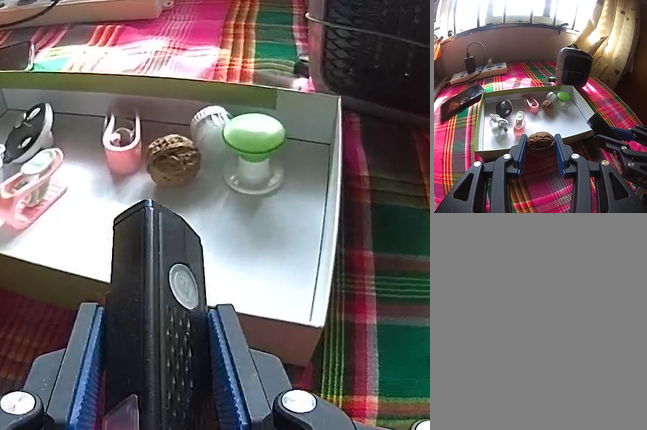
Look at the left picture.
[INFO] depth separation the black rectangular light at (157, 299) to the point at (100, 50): 26.7 centimetres
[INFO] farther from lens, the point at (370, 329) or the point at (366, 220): the point at (366, 220)
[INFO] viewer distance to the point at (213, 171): 25.4 centimetres
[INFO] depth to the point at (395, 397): 16.3 centimetres
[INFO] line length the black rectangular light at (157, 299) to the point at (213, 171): 15.5 centimetres
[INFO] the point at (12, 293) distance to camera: 20.0 centimetres
